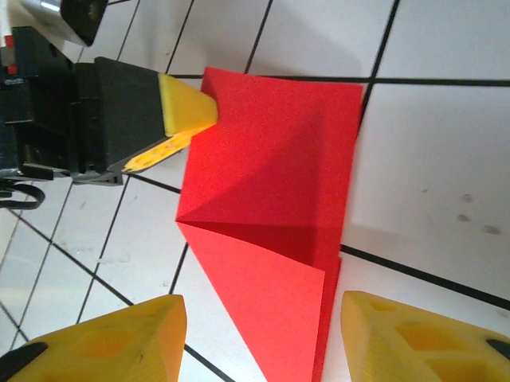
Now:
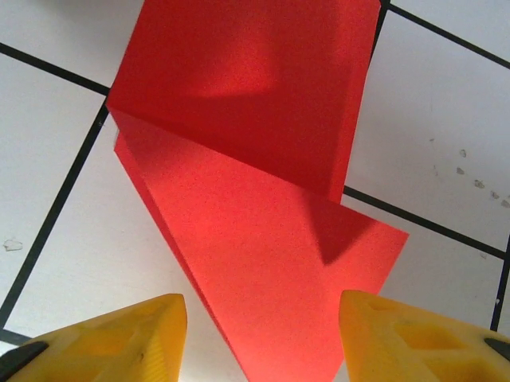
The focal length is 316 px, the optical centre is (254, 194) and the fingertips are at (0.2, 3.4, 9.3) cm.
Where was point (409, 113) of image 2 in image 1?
[399, 171]
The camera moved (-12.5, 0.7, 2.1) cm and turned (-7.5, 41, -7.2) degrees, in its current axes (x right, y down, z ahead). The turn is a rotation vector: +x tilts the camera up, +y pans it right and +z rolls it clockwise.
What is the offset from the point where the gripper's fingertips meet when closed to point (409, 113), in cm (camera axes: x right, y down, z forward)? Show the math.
In image 1: (399, 171)
Lens distortion: small
Corrected for the turn = (399, 171) rotated by (7.5, -41, 7.2) degrees = (166, 133)
Disparity in x = 166 - 409 = -243 px
Pixels from centre = 166 - 254 = -88 px
Depth = (focal length * move right - pixels from centre * move ahead) / disparity = (316 * (-12.5) - (-88) * 2.1) / (-243) = (-3950 - (-184.8)) / (-243) = -3765.2 / (-243) = 15.5 cm
Right of the camera = (x - centre x) * depth / focal length = (409 - 254) * 15.5 / 316 = 7.6 cm
Down from the camera = (y - centre y) * depth / focal length = (113 - 194) * 15.5 / 316 = -4.0 cm
From the fingertips = (right, down, depth) - fingertips = (7.6, -4.0, 15.5) - (0.2, 3.4, 9.3) = (7.4, -7.4, 6.2) cm
Between the fingers? no
